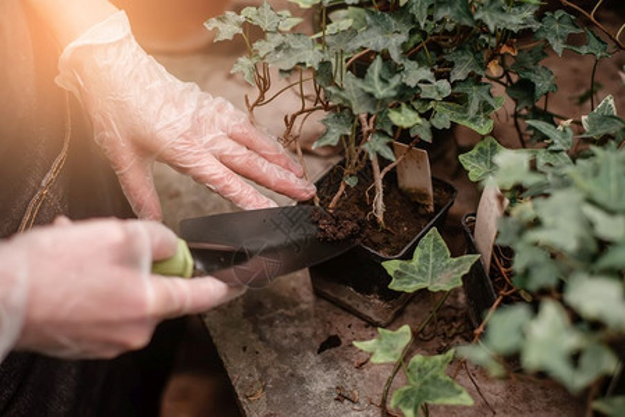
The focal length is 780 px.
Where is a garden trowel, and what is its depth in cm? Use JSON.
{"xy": [251, 245], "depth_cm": 57.7}
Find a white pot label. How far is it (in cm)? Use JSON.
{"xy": [489, 221], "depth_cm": 55.0}
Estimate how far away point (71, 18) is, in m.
0.651
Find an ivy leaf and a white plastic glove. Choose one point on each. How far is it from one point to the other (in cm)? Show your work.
Ivy leaf: at (429, 267), depth: about 55.6 cm
White plastic glove: at (170, 123), depth: about 65.3 cm
Offset in the image plane: about 23.1 cm
Depth offset = 65.3 - 55.6 = 9.7 cm
Distance = sqrt(offset in the image plane^2 + depth offset^2) = sqrt(23.1^2 + 9.7^2) = 25.1 cm
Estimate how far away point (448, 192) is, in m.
0.645
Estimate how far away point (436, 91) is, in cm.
55.6
